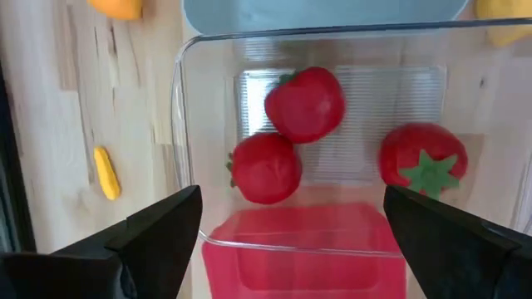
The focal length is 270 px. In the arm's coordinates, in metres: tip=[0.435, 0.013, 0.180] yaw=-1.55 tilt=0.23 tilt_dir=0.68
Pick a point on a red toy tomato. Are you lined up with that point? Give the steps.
Red toy tomato: pixel (305, 100)
Spot straight below the gripper: (303, 142)
Offset right in the image ~ 0.003 m
Offset up in the image ~ 0.042 m
Image right, in the arm's axes = (cos(yaw), sin(yaw)) = (cos(-1.55), sin(-1.55)) = (0.021, -1.000)
Image up, in the arm's axes = (-sin(yaw), cos(yaw)) = (1.000, 0.021)
Move = offset right * image right + offset up * image up = 0.003 * (0.021, -1.000) + 0.042 * (1.000, 0.021) = (0.042, -0.002) m
Target = tip + move = (0.435, 0.013) + (0.042, -0.002) = (0.477, 0.011) m
Length of the move = sqrt(0.042**2 + (-0.002)**2) = 0.042 m
Lined up (within 0.02 m)? 0.042 >= 0.02, so no
